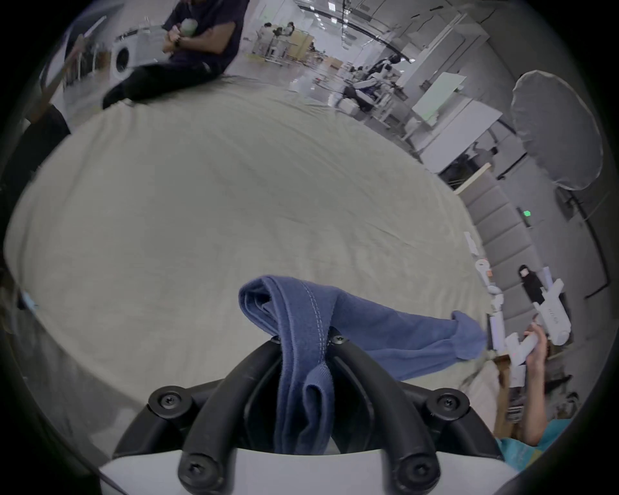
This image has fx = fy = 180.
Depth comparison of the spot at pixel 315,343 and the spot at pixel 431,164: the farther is the spot at pixel 431,164.
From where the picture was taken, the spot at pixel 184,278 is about 20.1 cm away.
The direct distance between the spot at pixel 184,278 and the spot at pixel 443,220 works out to 89.4 cm.
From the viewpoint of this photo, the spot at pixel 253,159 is 35.4 cm away.
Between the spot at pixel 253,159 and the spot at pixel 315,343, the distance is 37.9 cm.
